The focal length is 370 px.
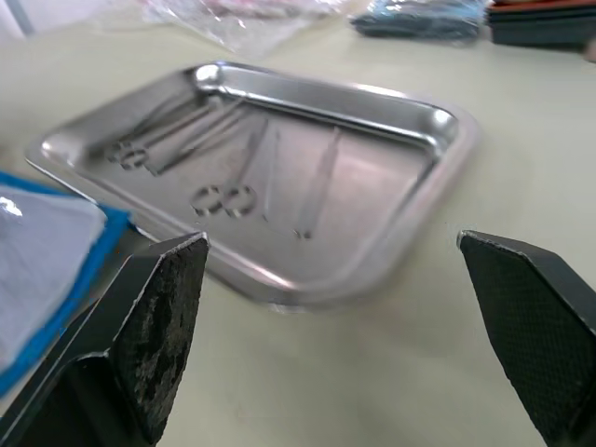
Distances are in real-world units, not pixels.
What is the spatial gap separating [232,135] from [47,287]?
183 mm

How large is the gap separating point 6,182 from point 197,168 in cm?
13.1

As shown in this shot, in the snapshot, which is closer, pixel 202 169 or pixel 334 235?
pixel 334 235

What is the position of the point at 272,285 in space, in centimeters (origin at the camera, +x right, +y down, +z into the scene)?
(-1.2, 3.1, 17.0)

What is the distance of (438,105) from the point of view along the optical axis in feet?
0.846

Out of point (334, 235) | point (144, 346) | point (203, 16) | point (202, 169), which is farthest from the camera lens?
point (203, 16)

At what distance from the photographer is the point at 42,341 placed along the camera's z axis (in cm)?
16.5

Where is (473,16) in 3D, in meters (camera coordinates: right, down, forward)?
(0.190, -0.220, 0.392)

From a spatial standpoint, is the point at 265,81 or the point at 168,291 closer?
the point at 168,291

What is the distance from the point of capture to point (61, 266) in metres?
0.199

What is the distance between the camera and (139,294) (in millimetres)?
62

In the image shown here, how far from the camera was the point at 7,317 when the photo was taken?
0.184 metres

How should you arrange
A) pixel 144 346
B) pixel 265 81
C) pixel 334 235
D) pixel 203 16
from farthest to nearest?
pixel 203 16 → pixel 265 81 → pixel 334 235 → pixel 144 346

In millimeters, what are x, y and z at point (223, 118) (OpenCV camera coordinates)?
(-70, -93, 339)

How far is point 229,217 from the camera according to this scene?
0.769ft

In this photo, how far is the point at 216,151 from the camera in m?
0.300

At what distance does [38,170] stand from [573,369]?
1.129 ft

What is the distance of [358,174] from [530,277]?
7.53 inches

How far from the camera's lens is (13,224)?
225mm

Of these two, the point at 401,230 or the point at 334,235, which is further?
the point at 334,235

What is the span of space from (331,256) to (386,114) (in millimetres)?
138

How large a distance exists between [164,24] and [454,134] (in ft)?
1.869

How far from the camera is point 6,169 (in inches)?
11.56
